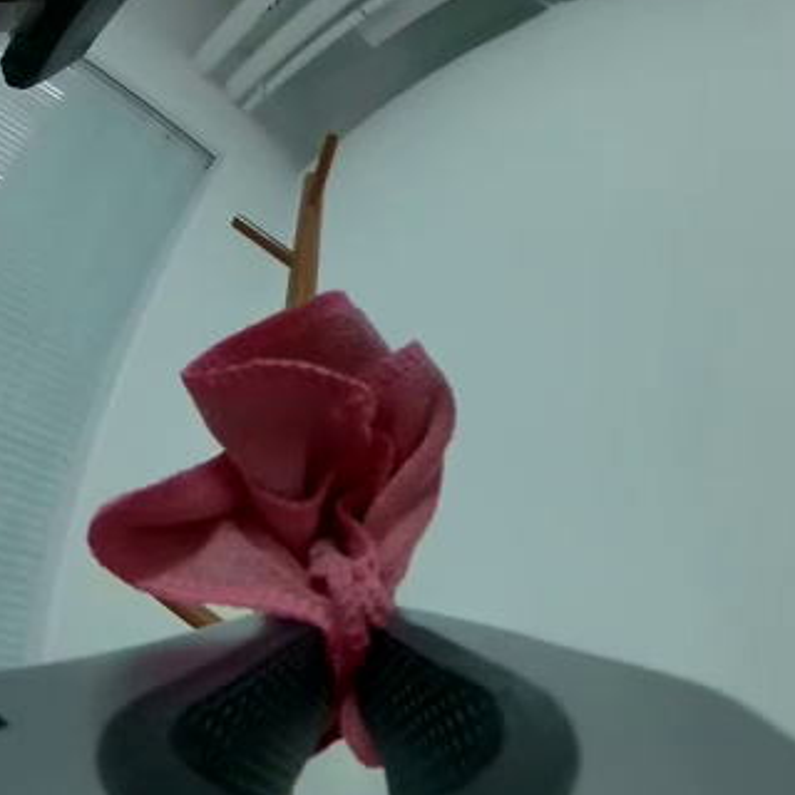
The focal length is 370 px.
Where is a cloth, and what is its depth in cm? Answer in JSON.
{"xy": [304, 522], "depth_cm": 10.3}
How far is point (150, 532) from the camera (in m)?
0.099
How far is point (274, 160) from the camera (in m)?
1.191
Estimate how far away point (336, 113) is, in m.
1.283
